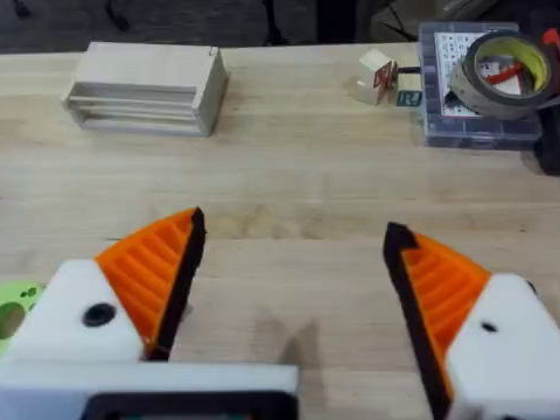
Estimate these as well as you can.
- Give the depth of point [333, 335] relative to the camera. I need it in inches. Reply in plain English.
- From the viewpoint of this photo, point [333, 335] is 16.8 in away.
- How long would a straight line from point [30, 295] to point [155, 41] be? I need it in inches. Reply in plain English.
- The distance separating point [30, 295] and point [155, 41] is roughly 72.2 in.
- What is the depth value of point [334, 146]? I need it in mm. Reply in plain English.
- The distance from the camera to point [334, 146] is 538 mm.
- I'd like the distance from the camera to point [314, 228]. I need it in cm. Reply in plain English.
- The distance between the lens and point [314, 228] is 48.5 cm.
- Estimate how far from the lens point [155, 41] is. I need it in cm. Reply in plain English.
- From the lens, point [155, 41] is about 202.7 cm away.
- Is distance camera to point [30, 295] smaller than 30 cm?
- No.
